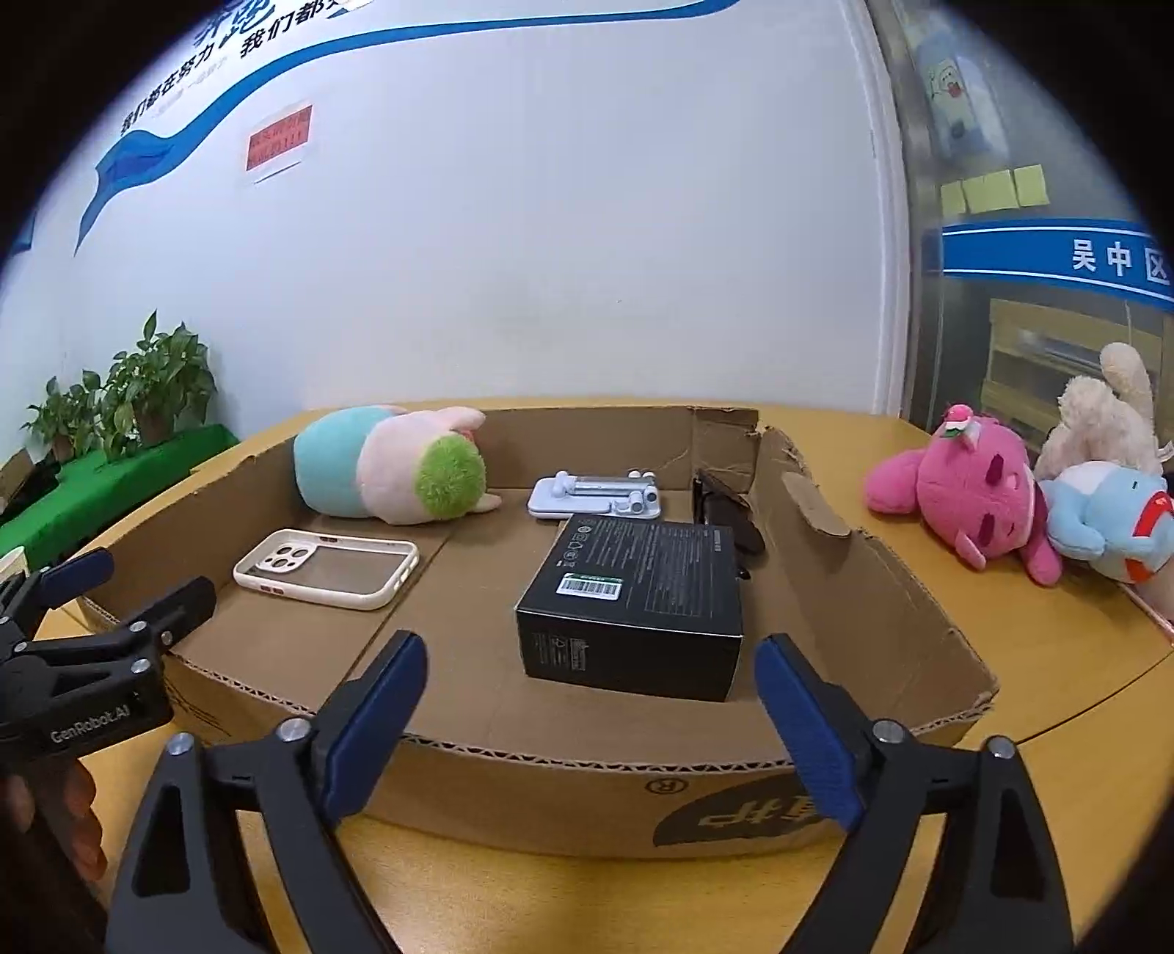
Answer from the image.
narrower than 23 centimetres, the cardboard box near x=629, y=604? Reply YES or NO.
YES
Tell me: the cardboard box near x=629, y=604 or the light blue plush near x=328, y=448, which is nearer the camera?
The cardboard box
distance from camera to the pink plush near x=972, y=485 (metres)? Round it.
0.27 metres
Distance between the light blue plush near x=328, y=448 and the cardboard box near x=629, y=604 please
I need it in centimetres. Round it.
28 centimetres
